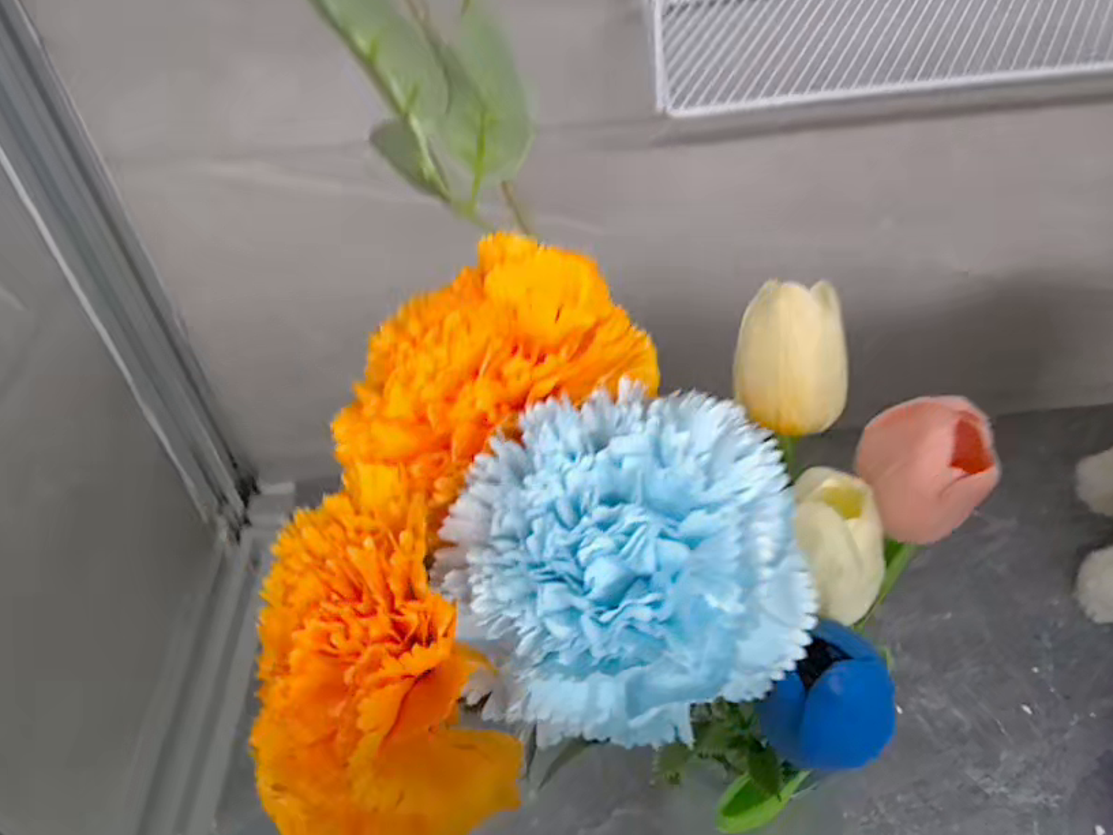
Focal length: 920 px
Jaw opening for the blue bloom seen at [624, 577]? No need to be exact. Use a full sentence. The blue bloom seen at [624, 577] is roughly 0.06 m across.
